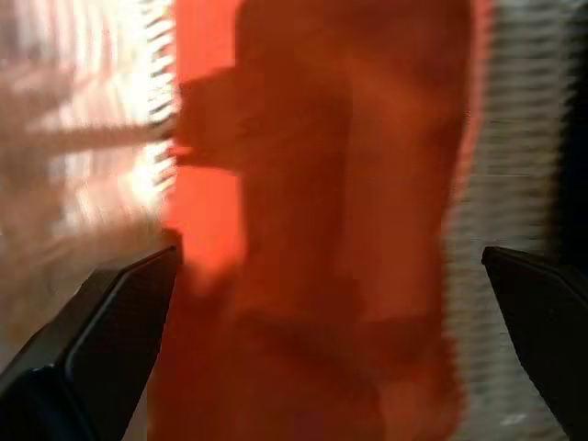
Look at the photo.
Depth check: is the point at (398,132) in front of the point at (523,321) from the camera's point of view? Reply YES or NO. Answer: NO.
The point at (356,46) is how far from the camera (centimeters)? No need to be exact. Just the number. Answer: 12
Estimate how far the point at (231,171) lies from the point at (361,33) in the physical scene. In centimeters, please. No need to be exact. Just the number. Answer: 6
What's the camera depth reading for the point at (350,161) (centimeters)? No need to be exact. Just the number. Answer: 12
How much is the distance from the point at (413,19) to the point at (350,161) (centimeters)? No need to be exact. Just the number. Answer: 5
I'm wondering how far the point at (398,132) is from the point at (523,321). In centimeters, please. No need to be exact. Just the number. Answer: 7
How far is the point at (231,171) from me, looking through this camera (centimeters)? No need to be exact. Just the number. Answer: 12
